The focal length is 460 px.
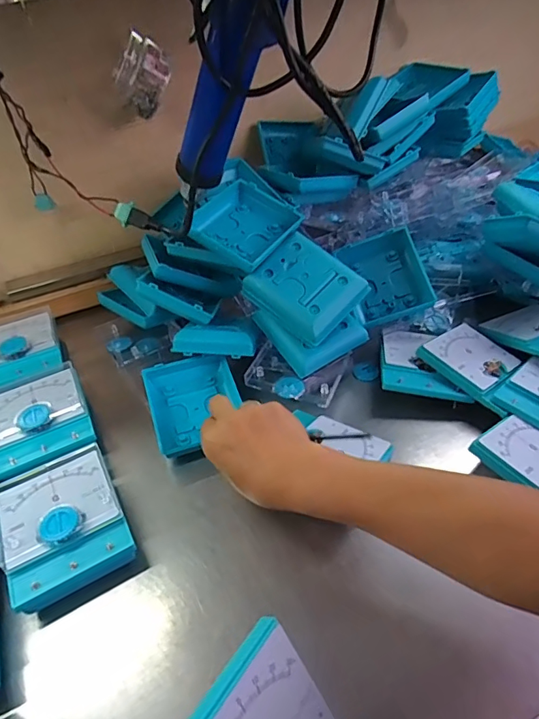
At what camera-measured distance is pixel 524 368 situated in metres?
0.510

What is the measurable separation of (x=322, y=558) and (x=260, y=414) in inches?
5.30

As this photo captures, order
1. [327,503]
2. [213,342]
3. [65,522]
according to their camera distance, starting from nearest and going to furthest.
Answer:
1. [327,503]
2. [65,522]
3. [213,342]

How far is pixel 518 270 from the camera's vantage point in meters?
0.546

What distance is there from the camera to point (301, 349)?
0.518m

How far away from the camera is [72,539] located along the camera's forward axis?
1.277 ft

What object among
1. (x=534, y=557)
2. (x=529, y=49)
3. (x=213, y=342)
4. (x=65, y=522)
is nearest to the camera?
(x=534, y=557)

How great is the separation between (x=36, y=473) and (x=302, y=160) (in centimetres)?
55.5

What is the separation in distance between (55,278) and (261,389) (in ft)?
1.290

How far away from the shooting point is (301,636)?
355mm

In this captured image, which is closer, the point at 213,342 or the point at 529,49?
the point at 213,342

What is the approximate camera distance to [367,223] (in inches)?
26.77

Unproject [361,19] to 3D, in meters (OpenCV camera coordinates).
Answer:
(0.143, -0.527, 0.720)

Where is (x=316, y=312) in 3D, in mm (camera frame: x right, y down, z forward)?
(50, -50, 494)

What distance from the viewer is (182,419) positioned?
0.507 metres

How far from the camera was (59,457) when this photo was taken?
45.4 centimetres

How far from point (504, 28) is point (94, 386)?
38.01 inches

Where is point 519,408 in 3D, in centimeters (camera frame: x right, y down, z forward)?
(24.8, 4.9, 46.2)

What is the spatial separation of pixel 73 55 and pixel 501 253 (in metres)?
0.570

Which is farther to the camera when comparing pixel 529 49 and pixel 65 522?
pixel 529 49

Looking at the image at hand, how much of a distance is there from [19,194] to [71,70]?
6.77 inches

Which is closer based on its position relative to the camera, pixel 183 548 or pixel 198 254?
pixel 183 548

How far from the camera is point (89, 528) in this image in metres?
0.395
